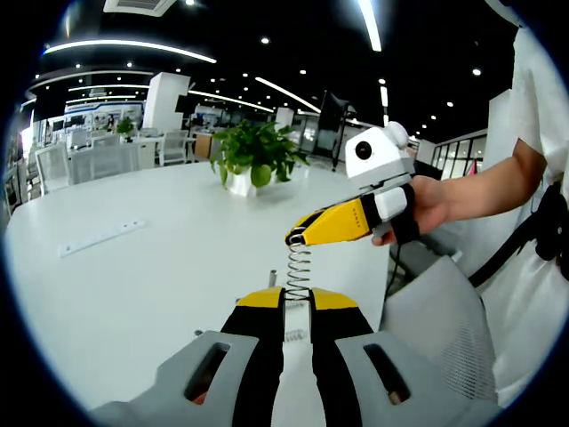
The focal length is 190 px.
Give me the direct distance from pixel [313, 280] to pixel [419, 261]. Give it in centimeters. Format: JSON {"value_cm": 115.2}
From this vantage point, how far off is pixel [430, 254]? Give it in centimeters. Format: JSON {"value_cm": 119.3}
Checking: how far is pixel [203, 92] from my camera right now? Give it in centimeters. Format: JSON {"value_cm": 520.0}
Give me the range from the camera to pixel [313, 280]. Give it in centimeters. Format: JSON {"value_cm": 36.5}
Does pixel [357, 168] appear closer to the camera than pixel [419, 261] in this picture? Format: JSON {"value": true}
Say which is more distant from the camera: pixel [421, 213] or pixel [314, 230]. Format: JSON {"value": "pixel [421, 213]"}
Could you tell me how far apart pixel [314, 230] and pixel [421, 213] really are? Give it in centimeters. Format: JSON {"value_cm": 16.3}
